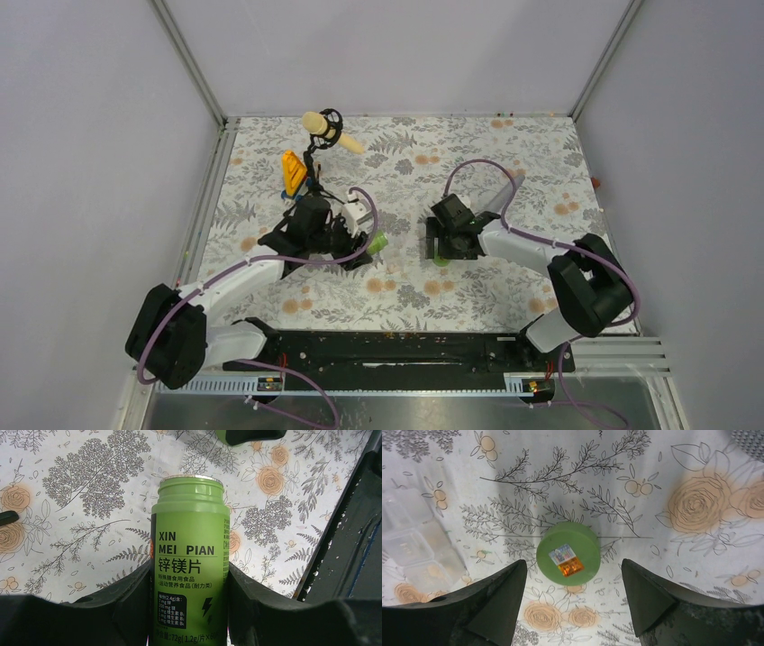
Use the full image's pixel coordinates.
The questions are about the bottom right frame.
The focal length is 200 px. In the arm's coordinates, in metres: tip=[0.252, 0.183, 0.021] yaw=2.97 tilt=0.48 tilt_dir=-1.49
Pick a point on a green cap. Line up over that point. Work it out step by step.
Green cap: at (568, 553)
Where the gripper would land: (573, 564)
Gap right in the image ≈ -0.004 m
Gap up in the image ≈ 0.010 m
Image right, in the arm's axes = (cos(yaw), sin(yaw)) = (cos(2.97), sin(2.97)) = (-0.985, 0.171)
Image up, in the arm's axes = (-sin(yaw), cos(yaw)) = (-0.171, -0.985)
Move = gap right × image right + gap up × image up = -0.004 × (-0.985, 0.171) + 0.010 × (-0.171, -0.985) = (0.002, -0.011) m
Target = tip + move = (0.252, 0.183) + (0.002, -0.011) = (0.254, 0.172) m
Distance to move = √(0.002² + (-0.011)²) = 0.011 m
Lined up before moving (within 0.02 m)? 0.011 < 0.02, so yes
